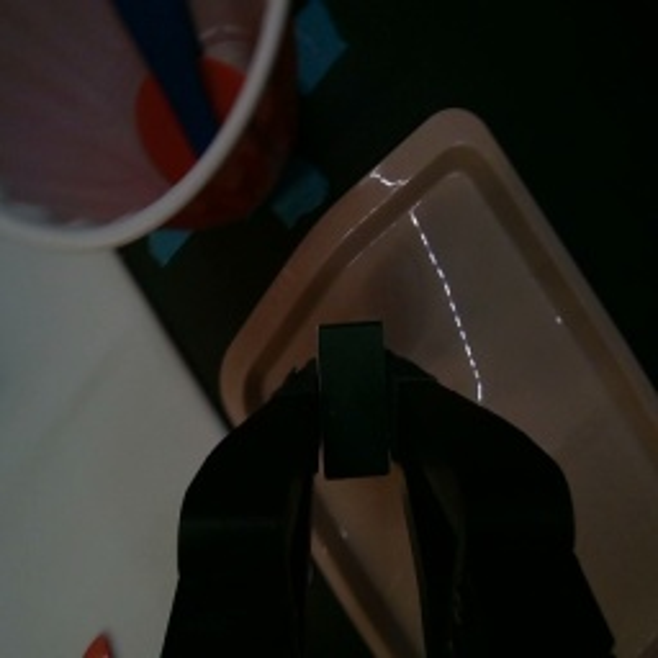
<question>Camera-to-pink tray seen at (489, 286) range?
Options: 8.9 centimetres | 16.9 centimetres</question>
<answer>16.9 centimetres</answer>
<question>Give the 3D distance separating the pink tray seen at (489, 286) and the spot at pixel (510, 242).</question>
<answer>1.6 centimetres</answer>
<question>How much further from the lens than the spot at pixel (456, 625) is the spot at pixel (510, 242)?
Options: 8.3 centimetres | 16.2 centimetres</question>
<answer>8.3 centimetres</answer>
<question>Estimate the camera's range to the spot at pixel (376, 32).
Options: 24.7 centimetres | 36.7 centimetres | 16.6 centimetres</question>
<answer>16.6 centimetres</answer>
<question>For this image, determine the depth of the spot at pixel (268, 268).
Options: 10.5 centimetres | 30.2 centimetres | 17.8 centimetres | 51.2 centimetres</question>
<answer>17.8 centimetres</answer>
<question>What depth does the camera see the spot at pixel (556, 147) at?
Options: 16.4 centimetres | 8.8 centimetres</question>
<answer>16.4 centimetres</answer>
